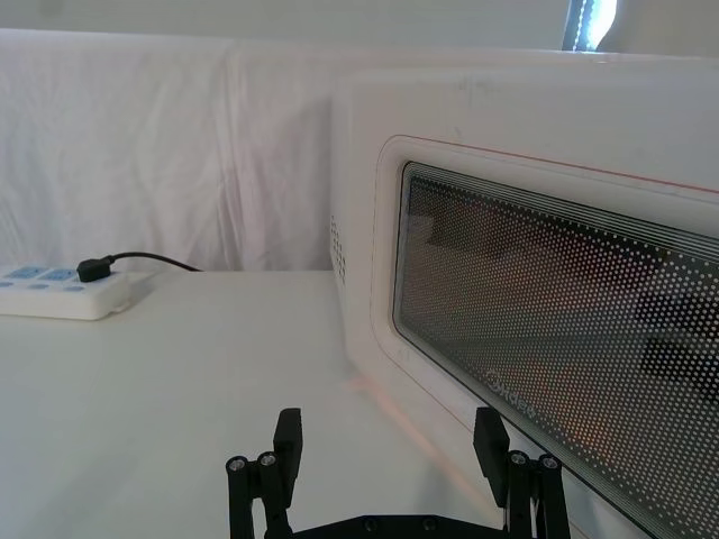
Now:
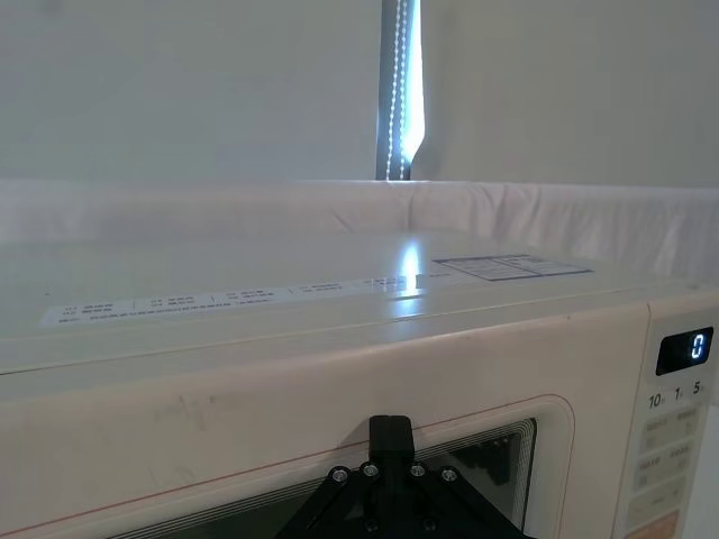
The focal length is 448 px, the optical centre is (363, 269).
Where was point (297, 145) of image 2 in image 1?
[494, 31]
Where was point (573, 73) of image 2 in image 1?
out of view
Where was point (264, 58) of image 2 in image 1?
out of view
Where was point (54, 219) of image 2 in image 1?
[350, 68]
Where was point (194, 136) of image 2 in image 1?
[414, 22]
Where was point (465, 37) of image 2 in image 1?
out of view
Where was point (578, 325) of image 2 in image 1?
out of view
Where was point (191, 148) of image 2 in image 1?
[411, 33]
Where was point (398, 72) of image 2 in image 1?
out of view
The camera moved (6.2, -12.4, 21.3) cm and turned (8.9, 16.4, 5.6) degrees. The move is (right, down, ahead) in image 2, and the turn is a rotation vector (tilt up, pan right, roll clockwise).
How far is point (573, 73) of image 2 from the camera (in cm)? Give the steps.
Same point in image 1: out of view, so can't triangulate
Depth by eye ≈ 83.9 cm
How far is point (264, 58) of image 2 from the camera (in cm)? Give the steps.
Same point in image 1: out of view, so can't triangulate
Depth by eye ≈ 67.6 cm
